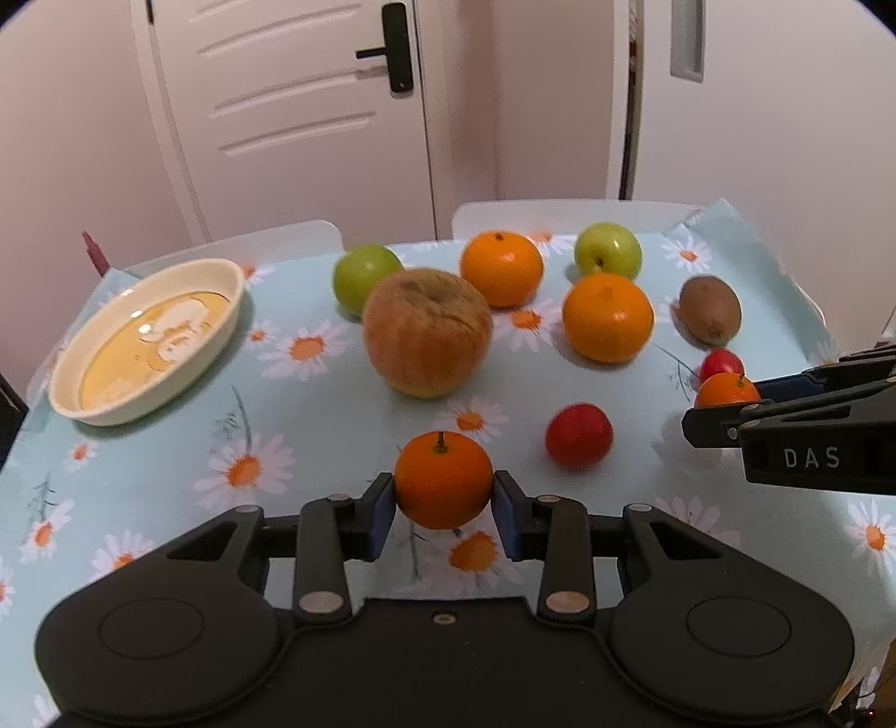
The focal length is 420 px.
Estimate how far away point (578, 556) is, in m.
0.075
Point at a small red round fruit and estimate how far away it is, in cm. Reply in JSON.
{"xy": [579, 434], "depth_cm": 18.5}
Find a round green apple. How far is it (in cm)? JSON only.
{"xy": [362, 274], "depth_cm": 27.3}
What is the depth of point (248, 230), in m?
1.181
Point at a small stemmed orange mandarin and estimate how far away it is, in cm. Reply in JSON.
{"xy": [444, 480], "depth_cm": 13.7}
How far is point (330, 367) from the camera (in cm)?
26.4
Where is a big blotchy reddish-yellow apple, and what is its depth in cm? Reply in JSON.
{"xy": [428, 331], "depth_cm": 19.6}
